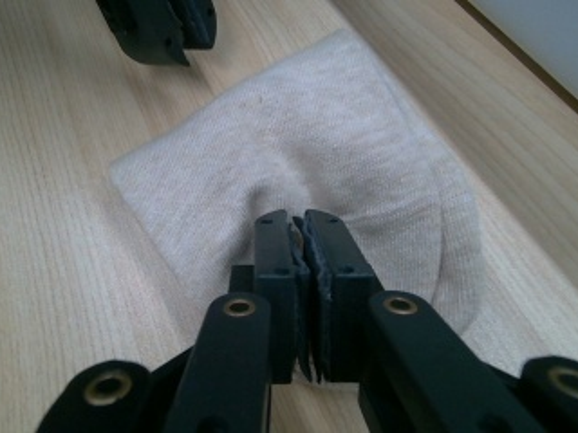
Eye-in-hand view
Query: Say the depth of the spot at (26, 267).
Result: Roughly 12.1 cm.
Query: How far back from the lens is the spot at (400, 197)?
Result: The depth is 9.3 cm.
Query: From the camera, how far is the spot at (9, 165)?
Result: Its depth is about 13.8 cm.
Query: From this vantage point, how far off is the spot at (239, 242)?
Result: It's roughly 9.2 cm from the lens.
Query: The spot at (349, 415) and the spot at (490, 85): which of them is farther from the lens?
Result: It's the spot at (490, 85).
Query: How far does the spot at (262, 58) lie from the point of view of this shot?
Result: Approximately 15.7 cm.
